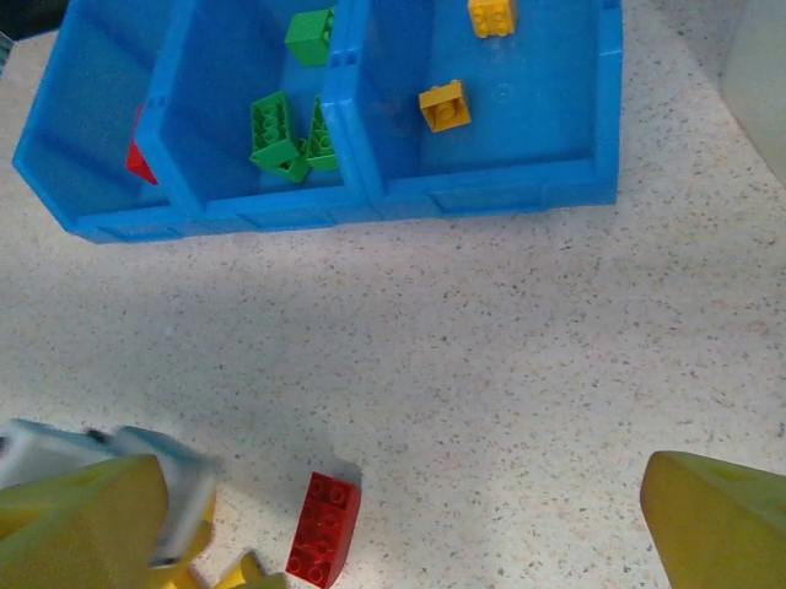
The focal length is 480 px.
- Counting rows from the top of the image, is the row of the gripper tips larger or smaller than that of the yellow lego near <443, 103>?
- The row number is larger for the gripper tips.
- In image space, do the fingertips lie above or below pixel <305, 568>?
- In the camera image, the fingertips are above pixel <305, 568>.
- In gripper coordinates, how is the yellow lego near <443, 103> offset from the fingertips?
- It's 1.3 in to the right, 1.8 in up and 12.5 in forward in the gripper's frame.
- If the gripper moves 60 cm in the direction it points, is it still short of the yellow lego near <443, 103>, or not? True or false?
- false
